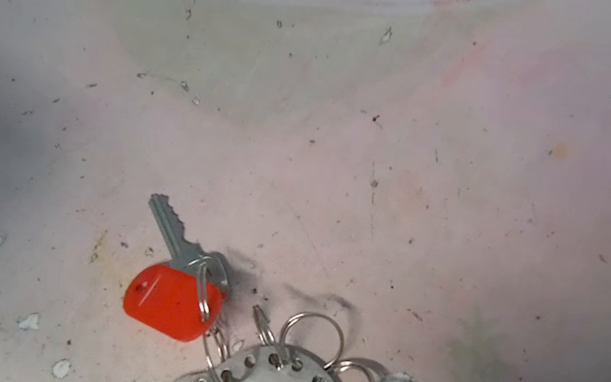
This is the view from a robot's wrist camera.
### depth of the spot at pixel (567, 308)
In millimetres, please. Leave out the unit.
162

### depth of the spot at pixel (523, 284)
In millimetres, please. Leave out the unit.
168

### depth of the spot at pixel (18, 42)
In millimetres, please. Leave out the unit.
251

### depth of the spot at pixel (500, 188)
In millimetres, please. Leave out the unit.
184

### depth of the spot at pixel (181, 3)
In millimetres, please. Leave out the unit.
243

